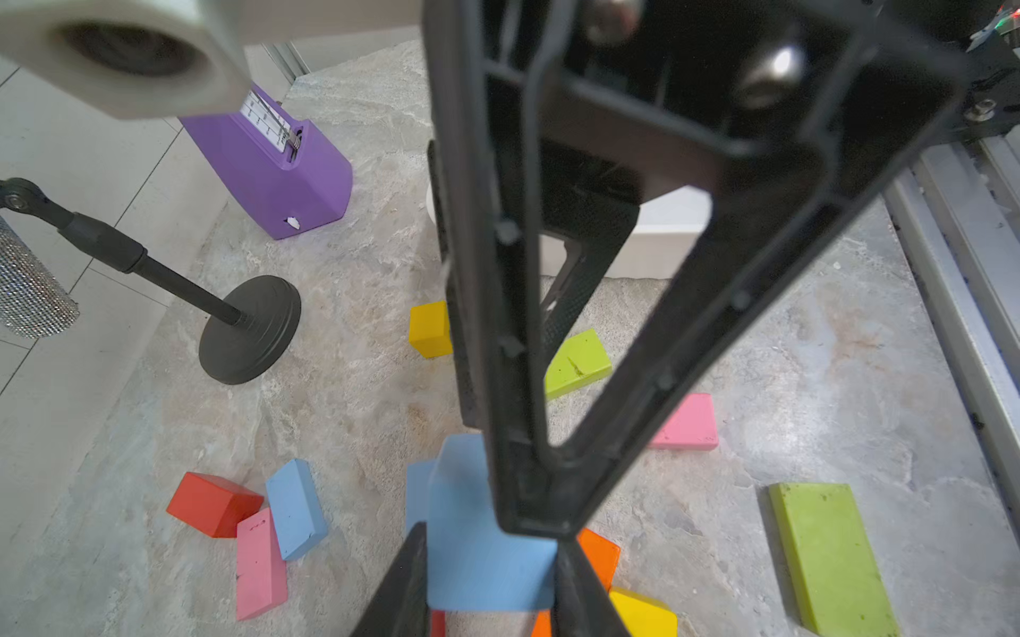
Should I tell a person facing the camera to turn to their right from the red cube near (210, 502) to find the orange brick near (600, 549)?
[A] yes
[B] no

B

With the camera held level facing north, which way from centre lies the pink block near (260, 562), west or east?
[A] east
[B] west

B

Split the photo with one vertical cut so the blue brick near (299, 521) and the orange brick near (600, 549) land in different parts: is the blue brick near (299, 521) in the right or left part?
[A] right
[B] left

B

